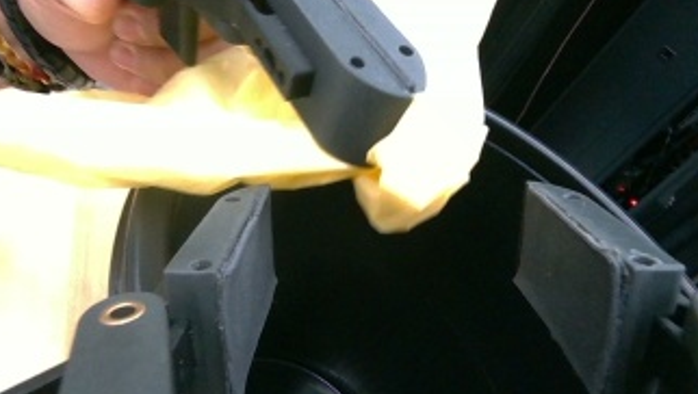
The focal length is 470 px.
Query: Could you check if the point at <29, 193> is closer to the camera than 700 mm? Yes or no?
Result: yes
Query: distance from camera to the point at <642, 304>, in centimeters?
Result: 7.1
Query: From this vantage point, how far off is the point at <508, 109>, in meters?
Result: 1.624
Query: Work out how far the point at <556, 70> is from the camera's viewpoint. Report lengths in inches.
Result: 59.4
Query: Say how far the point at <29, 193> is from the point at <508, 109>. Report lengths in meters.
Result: 1.506
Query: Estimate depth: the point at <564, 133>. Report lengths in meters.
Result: 1.600
